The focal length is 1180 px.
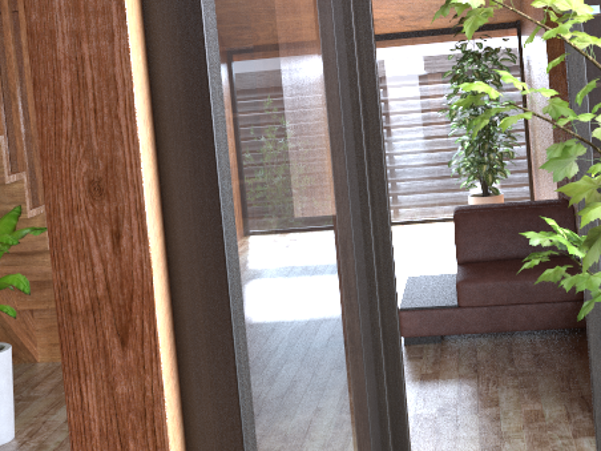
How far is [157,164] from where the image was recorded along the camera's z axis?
1165 mm

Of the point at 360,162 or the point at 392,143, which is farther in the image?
the point at 392,143

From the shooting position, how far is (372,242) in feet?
10.4

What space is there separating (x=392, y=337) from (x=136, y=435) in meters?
2.13

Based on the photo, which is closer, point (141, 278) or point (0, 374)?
point (141, 278)

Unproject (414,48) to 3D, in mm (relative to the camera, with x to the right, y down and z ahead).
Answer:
(914, -1420, 9388)

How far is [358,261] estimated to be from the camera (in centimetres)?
302

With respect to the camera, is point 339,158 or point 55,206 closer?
point 55,206

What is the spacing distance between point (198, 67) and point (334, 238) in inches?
57.3

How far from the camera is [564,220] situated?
20.0 feet

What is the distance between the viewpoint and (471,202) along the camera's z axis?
899 cm

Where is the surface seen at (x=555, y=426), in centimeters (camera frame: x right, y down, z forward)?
(95, 74, 447)

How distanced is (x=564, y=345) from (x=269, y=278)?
13.2 ft

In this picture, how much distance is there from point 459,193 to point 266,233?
785 centimetres

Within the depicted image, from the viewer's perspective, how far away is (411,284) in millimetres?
6344

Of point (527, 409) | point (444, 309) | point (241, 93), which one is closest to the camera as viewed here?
point (241, 93)

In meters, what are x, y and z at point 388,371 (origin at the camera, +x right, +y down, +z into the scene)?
(0.24, 0.40, 3.26)

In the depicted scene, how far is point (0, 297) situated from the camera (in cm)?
573

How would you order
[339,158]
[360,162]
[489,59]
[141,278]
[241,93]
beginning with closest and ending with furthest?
[141,278], [241,93], [339,158], [360,162], [489,59]

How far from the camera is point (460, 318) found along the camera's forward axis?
5.75 m

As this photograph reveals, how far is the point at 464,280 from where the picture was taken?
5.75m

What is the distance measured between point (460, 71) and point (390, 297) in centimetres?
592

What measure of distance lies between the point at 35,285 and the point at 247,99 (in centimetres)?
438
